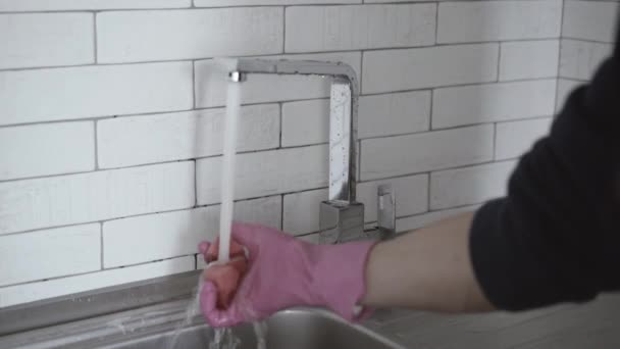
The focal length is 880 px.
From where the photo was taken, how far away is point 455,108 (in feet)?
5.46

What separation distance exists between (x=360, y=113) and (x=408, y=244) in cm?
60

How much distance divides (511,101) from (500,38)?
0.44ft

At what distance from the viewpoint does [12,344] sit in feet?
3.90

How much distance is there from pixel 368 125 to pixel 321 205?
19 centimetres

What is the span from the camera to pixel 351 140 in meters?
1.41

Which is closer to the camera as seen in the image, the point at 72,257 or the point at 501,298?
the point at 501,298

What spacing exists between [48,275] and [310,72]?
0.47 meters

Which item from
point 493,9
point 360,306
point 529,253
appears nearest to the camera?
point 529,253

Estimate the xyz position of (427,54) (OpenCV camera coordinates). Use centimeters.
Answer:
(21, -22, 160)

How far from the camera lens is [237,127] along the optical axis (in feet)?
4.12

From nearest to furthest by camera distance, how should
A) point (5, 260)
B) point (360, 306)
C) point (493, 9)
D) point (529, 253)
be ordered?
1. point (529, 253)
2. point (360, 306)
3. point (5, 260)
4. point (493, 9)

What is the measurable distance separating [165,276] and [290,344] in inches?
8.7

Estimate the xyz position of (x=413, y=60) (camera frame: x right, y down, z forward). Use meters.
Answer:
(0.19, -0.21, 1.58)

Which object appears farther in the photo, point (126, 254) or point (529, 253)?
point (126, 254)

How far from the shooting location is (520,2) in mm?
1712

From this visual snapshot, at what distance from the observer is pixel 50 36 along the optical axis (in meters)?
1.17

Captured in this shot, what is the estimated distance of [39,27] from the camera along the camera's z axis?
3.80ft

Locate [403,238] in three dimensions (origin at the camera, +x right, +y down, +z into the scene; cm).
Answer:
(10, 7, 97)

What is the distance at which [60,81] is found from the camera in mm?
1188

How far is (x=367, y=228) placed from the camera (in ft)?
5.15

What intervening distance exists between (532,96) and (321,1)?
1.92ft

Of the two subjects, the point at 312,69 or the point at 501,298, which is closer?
the point at 501,298
